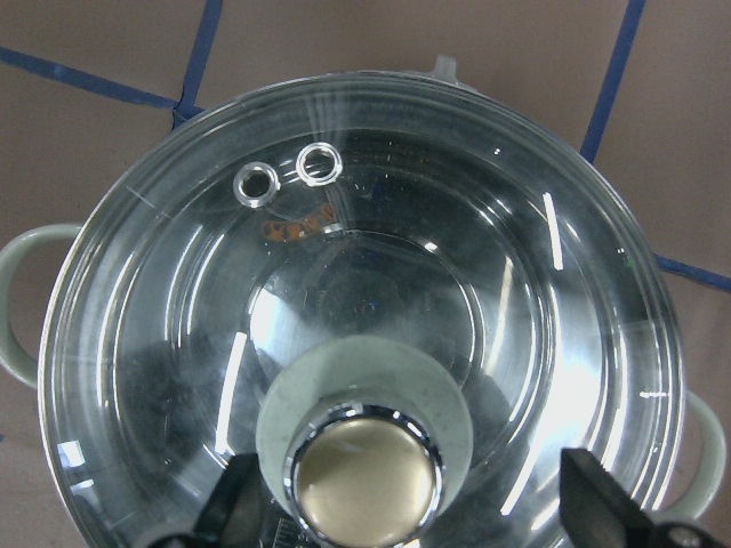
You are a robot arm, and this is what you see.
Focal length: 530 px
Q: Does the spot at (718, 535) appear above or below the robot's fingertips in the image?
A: Below.
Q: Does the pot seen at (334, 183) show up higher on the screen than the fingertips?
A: Yes.
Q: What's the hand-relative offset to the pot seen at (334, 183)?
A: Left: 2.5 centimeters; up: 8.7 centimeters; forward: 5.9 centimeters.
